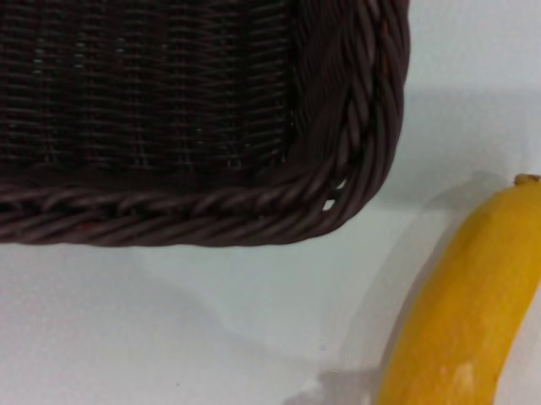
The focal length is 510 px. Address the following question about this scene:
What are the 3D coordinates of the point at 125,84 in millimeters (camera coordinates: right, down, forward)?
(-66, -52, 225)

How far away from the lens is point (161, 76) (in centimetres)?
22.4

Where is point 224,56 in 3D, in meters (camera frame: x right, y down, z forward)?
(-0.023, -0.065, 0.224)

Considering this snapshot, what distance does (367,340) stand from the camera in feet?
0.654

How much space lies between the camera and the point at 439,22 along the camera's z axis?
0.224 metres

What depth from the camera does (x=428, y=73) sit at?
220 mm

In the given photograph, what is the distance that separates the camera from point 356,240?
20.8 cm

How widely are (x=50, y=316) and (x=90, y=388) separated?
0.033 m

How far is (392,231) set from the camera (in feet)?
0.680

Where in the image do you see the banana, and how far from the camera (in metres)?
[461,320], 0.178 metres

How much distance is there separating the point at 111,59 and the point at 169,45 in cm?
2.6

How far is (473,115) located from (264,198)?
12.5cm

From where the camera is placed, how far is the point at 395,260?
20.5cm

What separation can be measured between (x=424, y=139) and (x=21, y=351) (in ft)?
0.611

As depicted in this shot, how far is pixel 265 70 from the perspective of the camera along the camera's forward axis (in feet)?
0.729
